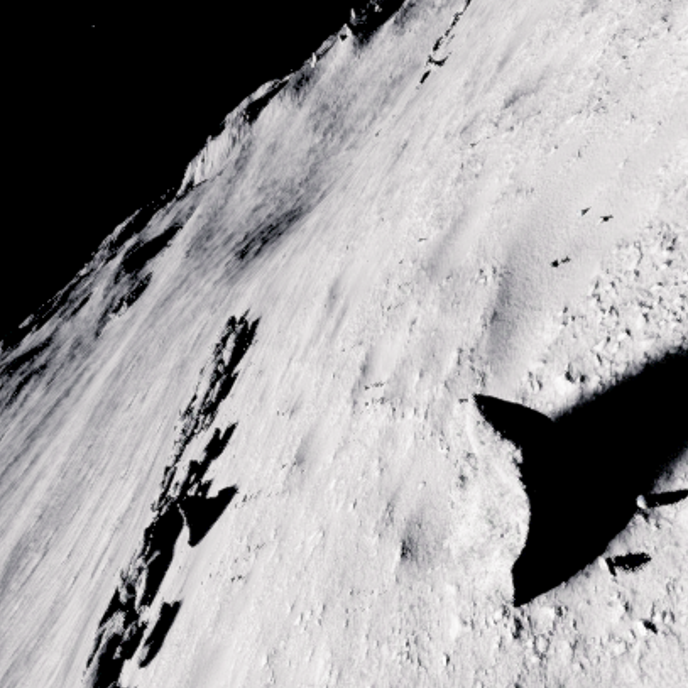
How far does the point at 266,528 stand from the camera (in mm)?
5142

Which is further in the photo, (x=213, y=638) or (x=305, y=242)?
(x=305, y=242)

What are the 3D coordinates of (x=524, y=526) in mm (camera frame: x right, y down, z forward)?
(608, 613, 1756)

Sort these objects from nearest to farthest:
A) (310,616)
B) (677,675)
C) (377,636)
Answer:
(677,675)
(377,636)
(310,616)

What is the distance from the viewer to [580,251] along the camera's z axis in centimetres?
268

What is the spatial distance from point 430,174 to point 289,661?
5.86 metres

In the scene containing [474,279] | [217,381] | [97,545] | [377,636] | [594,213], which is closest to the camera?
[377,636]

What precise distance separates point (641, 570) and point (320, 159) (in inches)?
2843

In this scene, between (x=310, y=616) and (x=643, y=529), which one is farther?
(x=310, y=616)

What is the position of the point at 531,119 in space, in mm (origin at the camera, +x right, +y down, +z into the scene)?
(1612, -1914, 4560)

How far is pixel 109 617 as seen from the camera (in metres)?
11.2

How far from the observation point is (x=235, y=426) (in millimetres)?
10223

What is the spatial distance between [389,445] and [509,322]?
1.17 metres

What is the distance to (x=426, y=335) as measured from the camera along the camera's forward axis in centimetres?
398

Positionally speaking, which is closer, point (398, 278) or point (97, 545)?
point (398, 278)

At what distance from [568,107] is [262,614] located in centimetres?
440

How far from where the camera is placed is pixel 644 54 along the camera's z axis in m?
3.28

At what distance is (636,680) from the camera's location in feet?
4.42

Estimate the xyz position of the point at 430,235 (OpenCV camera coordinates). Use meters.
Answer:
(0.86, -1.05, 5.28)

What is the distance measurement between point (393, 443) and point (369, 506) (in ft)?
1.41

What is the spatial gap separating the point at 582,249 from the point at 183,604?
6185 mm

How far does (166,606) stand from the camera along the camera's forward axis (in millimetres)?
6822

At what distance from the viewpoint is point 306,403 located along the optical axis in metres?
6.31
